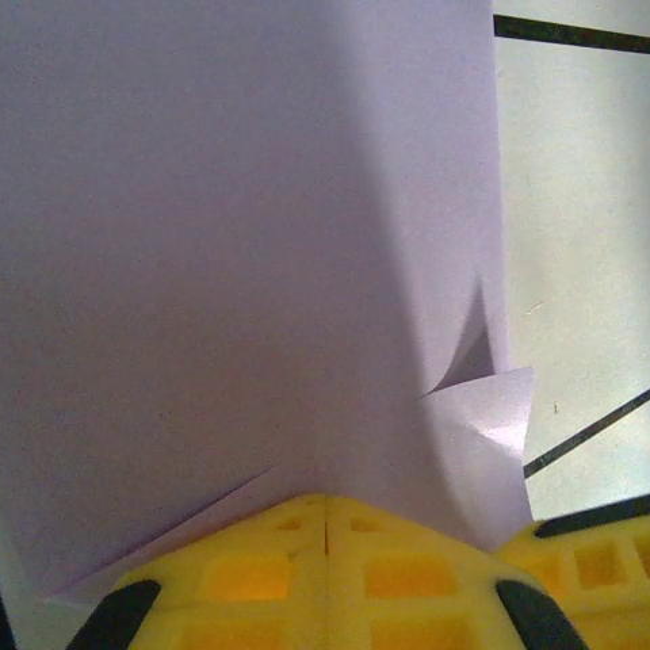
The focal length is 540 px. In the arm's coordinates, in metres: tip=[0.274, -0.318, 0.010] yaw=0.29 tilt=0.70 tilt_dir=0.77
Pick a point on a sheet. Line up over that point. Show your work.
Sheet: at (192, 244)
Where the gripper would land: (313, 518)
Gap right in the image ≈ -0.021 m
Gap up in the image ≈ 0.048 m
Image right, in the arm's axes = (cos(yaw), sin(yaw)) = (cos(0.29), sin(0.29)) = (0.958, 0.286)
Image up, in the arm's axes = (-sin(yaw), cos(yaw)) = (-0.286, 0.958)
Move = gap right * image right + gap up * image up = -0.021 * (0.958, 0.286) + 0.048 * (-0.286, 0.958) = (-0.034, 0.040) m
Target = tip + move = (0.274, -0.318) + (-0.034, 0.040) = (0.240, -0.278) m
Distance to move = sqrt((-0.034)^2 + 0.040^2) = 0.052 m
Lined up before the move (within 0.02 m)? 0.052 >= 0.02, so no
